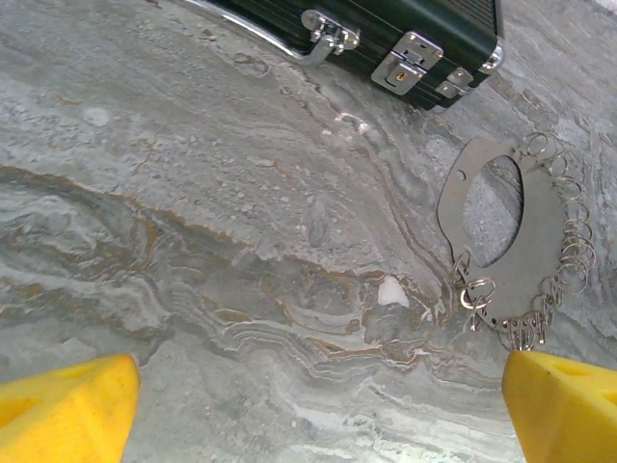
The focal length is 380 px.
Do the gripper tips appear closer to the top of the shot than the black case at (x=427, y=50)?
no
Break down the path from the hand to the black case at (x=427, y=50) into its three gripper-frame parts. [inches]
right: 2.5 inches, up: 2.9 inches and forward: 6.9 inches
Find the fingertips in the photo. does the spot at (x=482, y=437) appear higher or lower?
lower
